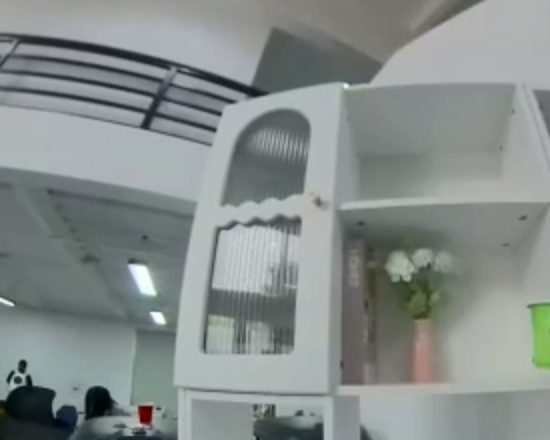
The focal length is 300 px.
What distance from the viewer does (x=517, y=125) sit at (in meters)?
0.545

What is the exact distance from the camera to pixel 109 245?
3.201 metres

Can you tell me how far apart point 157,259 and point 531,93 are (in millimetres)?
3396

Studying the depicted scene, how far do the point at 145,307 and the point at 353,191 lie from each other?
15.202 ft

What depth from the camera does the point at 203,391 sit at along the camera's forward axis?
498 millimetres

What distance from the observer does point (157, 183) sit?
7.185 ft

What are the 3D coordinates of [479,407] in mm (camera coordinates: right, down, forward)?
(684, 637, 741)

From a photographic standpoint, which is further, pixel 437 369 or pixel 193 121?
pixel 193 121

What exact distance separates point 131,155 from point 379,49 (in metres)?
3.123

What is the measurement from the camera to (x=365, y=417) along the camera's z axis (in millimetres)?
1318

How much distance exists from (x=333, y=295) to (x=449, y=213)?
0.257 metres

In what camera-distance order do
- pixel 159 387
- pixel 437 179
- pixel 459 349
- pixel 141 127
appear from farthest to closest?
pixel 159 387 → pixel 141 127 → pixel 437 179 → pixel 459 349

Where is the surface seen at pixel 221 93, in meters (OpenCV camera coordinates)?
(-0.519, -1.152, 2.922)

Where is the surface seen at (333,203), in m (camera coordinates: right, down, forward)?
(0.099, -0.032, 0.540)

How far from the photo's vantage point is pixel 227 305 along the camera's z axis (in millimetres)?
553

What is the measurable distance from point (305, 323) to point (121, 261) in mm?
3423

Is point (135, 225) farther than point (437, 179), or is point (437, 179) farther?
point (135, 225)

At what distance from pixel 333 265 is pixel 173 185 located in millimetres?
1925

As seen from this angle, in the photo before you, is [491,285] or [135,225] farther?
[135,225]

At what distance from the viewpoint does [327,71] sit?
366.4 centimetres

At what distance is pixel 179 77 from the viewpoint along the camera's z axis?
9.284 feet

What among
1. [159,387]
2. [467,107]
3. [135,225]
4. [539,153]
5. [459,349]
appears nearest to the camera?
[539,153]

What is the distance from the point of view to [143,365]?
161.81 inches
